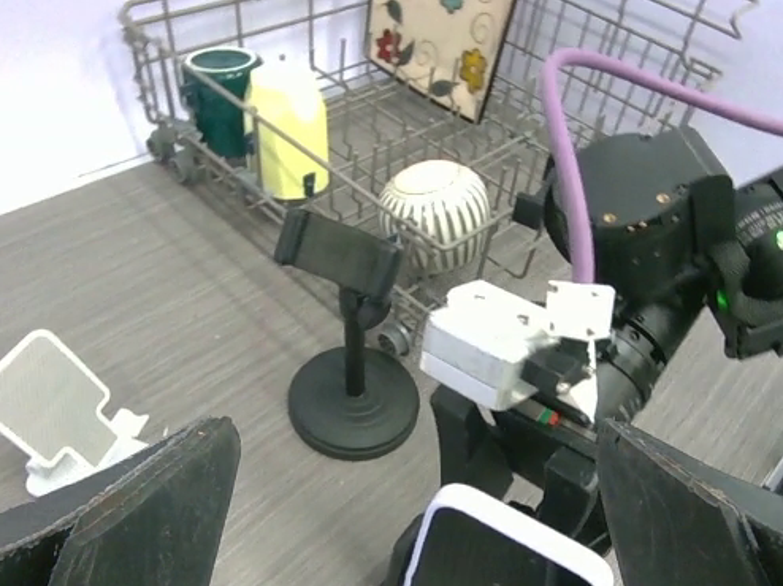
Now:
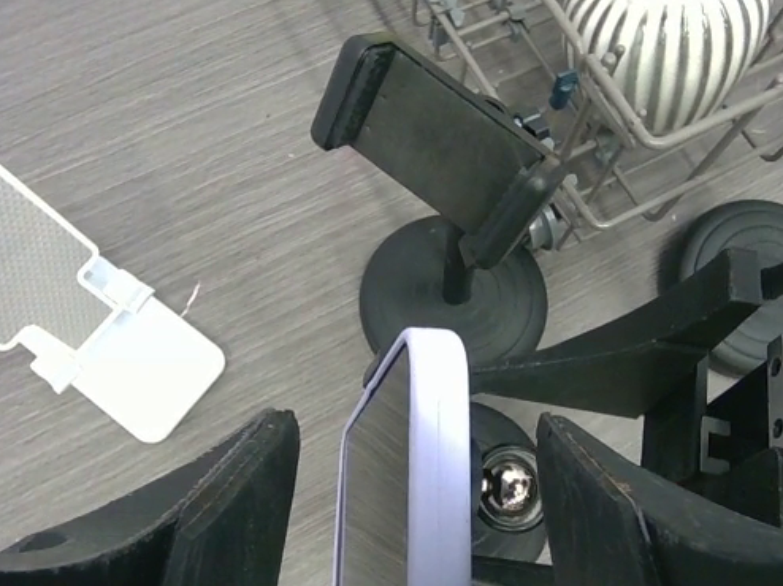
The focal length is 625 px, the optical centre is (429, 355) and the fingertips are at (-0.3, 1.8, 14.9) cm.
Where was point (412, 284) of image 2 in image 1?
[323, 389]
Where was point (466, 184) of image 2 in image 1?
[357, 268]
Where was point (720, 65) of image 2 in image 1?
[470, 221]
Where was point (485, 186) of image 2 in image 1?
[367, 266]
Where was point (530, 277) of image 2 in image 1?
[402, 375]
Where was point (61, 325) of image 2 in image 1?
[85, 447]
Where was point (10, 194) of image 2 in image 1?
[58, 355]
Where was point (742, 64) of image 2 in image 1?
[482, 220]
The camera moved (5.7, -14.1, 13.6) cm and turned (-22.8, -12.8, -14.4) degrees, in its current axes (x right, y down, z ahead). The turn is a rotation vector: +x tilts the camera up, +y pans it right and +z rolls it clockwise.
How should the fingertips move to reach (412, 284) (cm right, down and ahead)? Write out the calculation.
Match in image 1: (323, 389)
Lens distortion: small
With the camera's turn undone = (323, 389) rotated by (22.8, 12.8, 14.4) degrees = (489, 123)
Parallax in y = 123 - 284 = -161 px
Pixels from centre = 123 - 355 = -232 px
Depth = (focal length * move down - pixels from centre * move ahead) / parallax = (625 * (-14.1) - (-232) * 13.6) / (-161) = (-8812.5 - (-3155.2)) / (-161) = -5657.3 / (-161) = 35.1 cm
Right of the camera = (x - centre x) * depth / focal length = (412 - 429) * 35.1 / 625 = -1.0 cm
Down from the camera = (y - centre y) * depth / focal length = (284 - 355) * 35.1 / 625 = -4.0 cm
Offset = (right, down, depth) - fingertips = (-1.0, -4.0, 35.1) - (-0.3, 1.8, 14.9) = (-0.7, -5.8, 20.2) cm
Is that point where the fingertips would close? no
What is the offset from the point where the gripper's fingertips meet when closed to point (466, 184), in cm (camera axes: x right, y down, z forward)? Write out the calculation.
Match in image 1: (357, 268)
Lens distortion: small
With the camera's turn undone = (357, 268) rotated by (22.8, 12.8, 14.4) degrees = (560, -15)
Parallax in y = -15 - 184 = -199 px
Pixels from centre = -15 - 355 = -370 px
Depth = (focal length * move down - pixels from centre * move ahead) / parallax = (625 * (-14.1) - (-370) * 13.6) / (-199) = (-8812.5 - (-5032)) / (-199) = -3780.5 / (-199) = 19.0 cm
Right of the camera = (x - centre x) * depth / focal length = (466 - 429) * 19.0 / 625 = 1.1 cm
Down from the camera = (y - centre y) * depth / focal length = (184 - 355) * 19.0 / 625 = -5.2 cm
Offset = (right, down, depth) - fingertips = (1.1, -5.2, 19.0) - (-0.3, 1.8, 14.9) = (1.4, -7.0, 4.1) cm
Is that point where the fingertips would close? no
